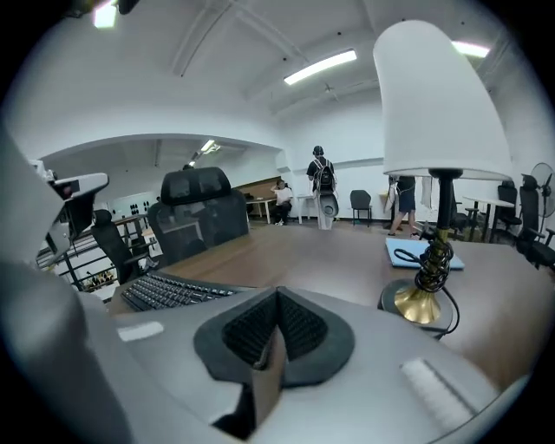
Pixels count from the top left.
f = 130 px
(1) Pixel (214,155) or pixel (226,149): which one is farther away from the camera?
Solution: pixel (214,155)
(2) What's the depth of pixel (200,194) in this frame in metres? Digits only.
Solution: 0.62
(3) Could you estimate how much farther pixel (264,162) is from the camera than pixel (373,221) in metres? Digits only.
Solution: 1.46
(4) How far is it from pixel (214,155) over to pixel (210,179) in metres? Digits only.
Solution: 6.61
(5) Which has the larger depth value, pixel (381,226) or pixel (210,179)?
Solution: pixel (381,226)
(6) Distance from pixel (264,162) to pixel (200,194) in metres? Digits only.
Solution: 4.27
